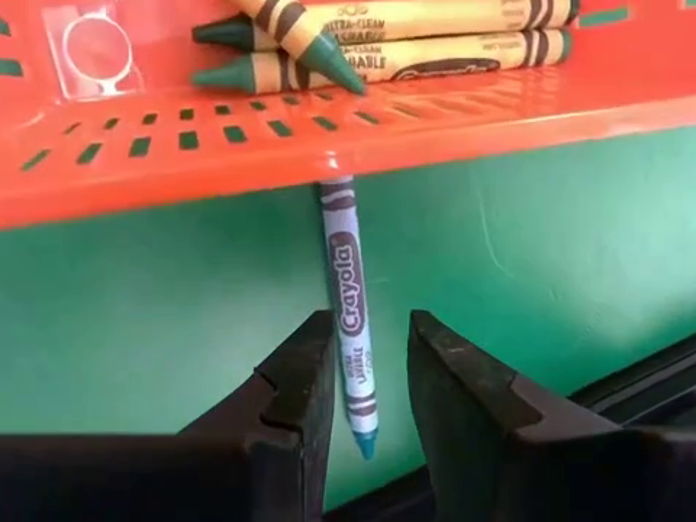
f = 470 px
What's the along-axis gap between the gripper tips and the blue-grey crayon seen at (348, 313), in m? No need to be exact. ~0.02 m
